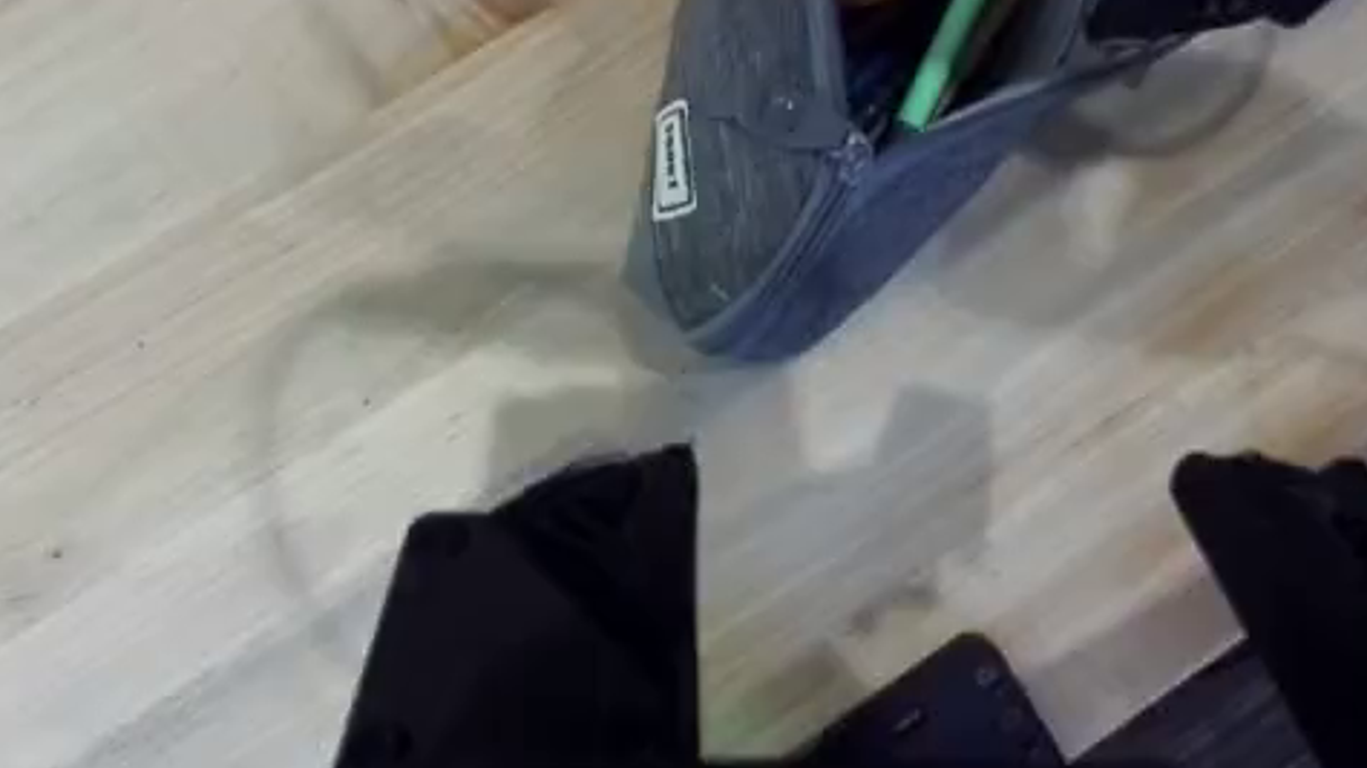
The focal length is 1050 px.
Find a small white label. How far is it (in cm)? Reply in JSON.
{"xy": [671, 182], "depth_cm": 35.3}
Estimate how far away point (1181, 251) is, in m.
0.422
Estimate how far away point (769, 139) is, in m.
0.317
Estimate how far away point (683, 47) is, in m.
0.354
